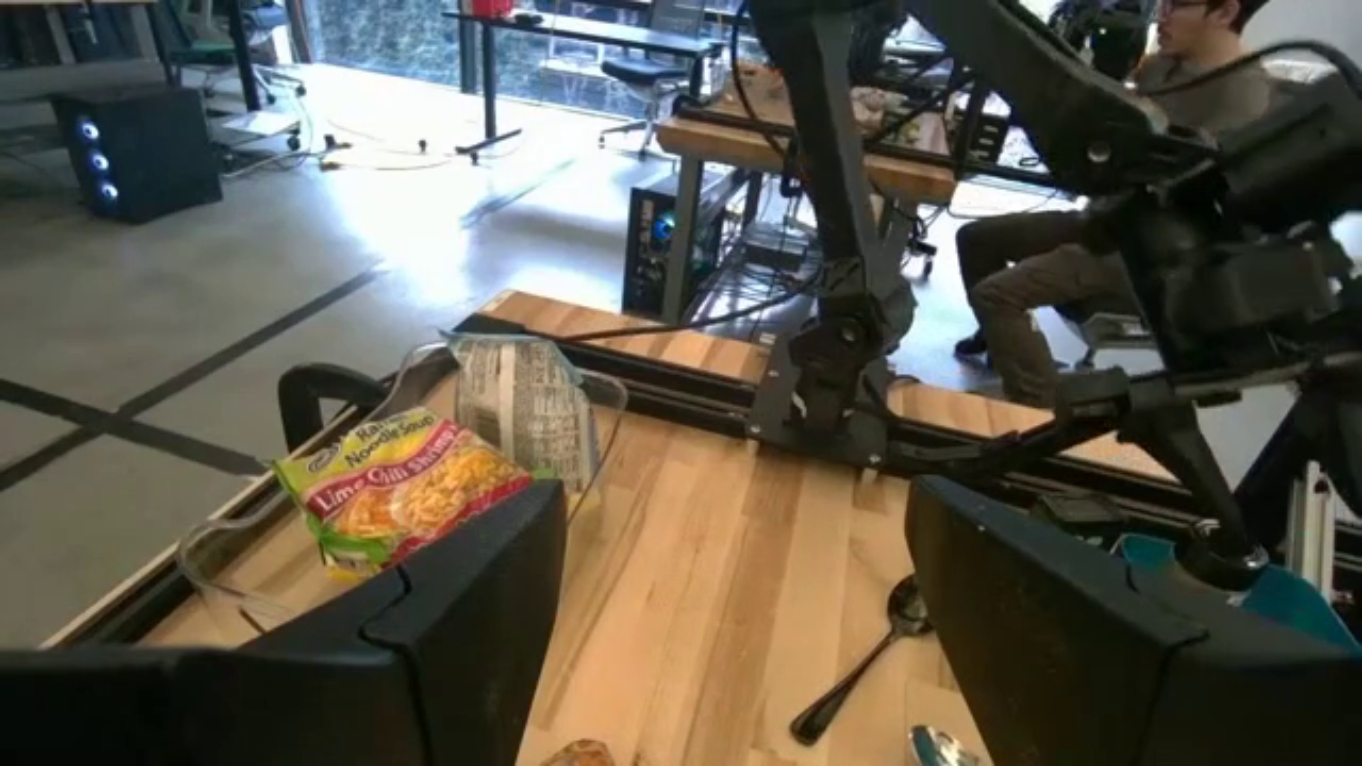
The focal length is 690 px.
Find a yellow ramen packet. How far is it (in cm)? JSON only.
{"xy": [409, 477], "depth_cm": 41.5}
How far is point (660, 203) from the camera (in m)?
2.543
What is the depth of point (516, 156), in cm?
451.9
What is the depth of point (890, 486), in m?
0.614
